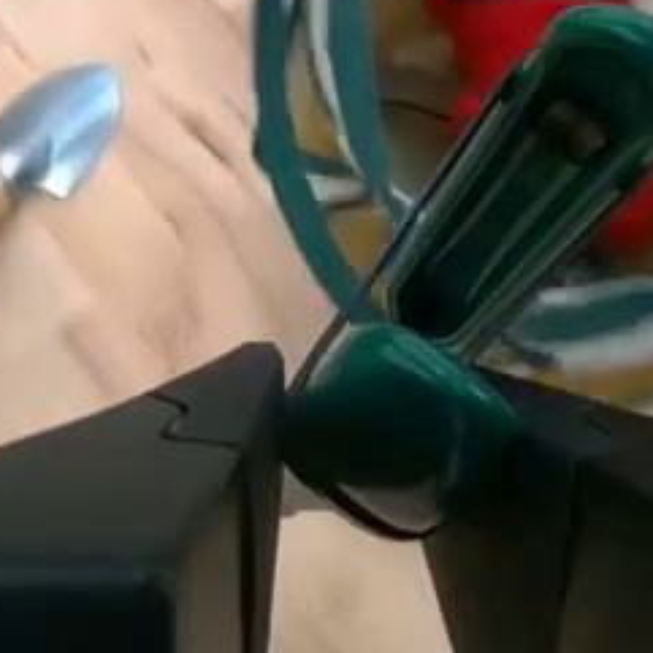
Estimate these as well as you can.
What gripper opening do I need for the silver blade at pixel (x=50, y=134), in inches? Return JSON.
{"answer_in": 2.9}
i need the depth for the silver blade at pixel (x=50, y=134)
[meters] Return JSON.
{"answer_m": 0.401}
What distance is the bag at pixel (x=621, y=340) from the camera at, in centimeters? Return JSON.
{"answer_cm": 22.1}
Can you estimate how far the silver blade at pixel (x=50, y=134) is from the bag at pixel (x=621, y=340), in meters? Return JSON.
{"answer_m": 0.269}
